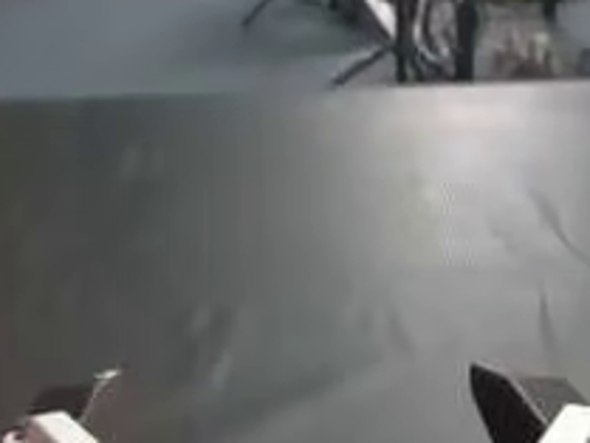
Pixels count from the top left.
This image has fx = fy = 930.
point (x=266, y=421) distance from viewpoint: 322 mm.
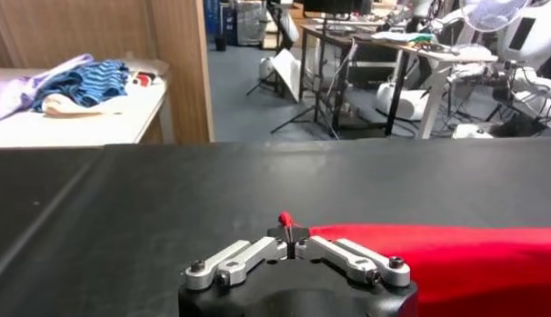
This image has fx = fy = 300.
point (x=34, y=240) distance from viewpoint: 331 mm.
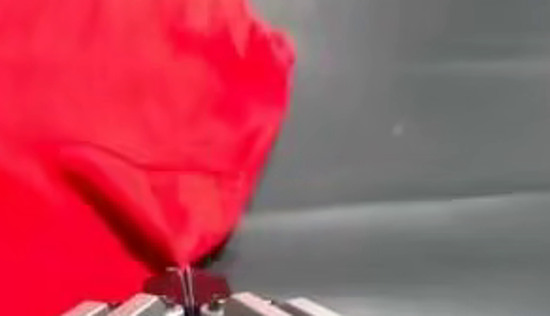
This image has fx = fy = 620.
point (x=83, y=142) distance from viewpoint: 287 mm.
